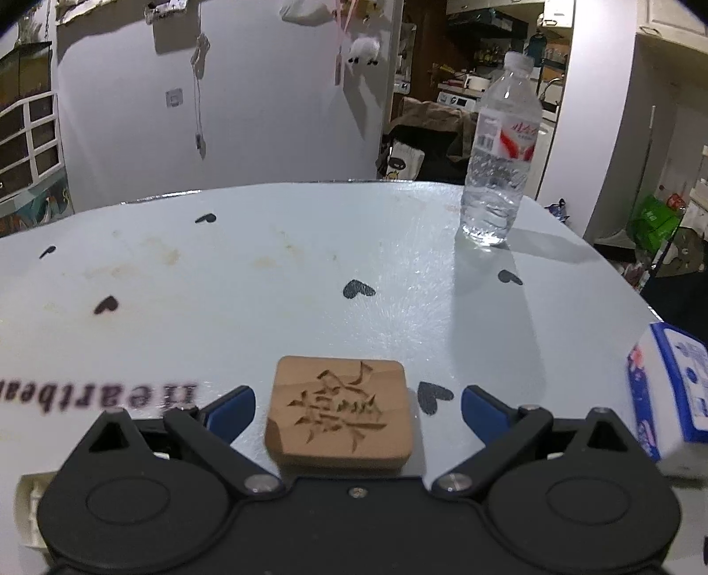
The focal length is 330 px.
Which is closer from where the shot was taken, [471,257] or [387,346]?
[387,346]

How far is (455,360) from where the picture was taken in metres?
0.23

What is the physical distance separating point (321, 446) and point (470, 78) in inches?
111.57

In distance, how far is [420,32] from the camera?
2268 millimetres

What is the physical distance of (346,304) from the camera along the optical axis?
0.27 metres

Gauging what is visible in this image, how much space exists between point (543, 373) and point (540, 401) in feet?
0.09

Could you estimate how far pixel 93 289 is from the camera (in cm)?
25.2

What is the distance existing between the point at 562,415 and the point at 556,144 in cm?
180.0

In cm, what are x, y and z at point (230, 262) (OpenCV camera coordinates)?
(-12.6, -4.2, 29.8)

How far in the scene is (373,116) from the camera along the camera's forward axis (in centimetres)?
93.3

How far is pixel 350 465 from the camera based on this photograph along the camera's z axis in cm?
15.5

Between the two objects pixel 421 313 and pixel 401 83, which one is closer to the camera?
pixel 421 313

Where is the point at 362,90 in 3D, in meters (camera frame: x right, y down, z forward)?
(0.004, -0.674, 0.865)

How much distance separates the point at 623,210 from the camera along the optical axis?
48.98 inches

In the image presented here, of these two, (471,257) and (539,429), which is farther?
(471,257)

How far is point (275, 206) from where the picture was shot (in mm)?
395

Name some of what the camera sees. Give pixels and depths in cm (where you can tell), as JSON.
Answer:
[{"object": "water bottle", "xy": [500, 151]}, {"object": "carved wooden tile", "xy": [341, 414], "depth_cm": 16.7}]

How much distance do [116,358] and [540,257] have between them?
0.45 meters
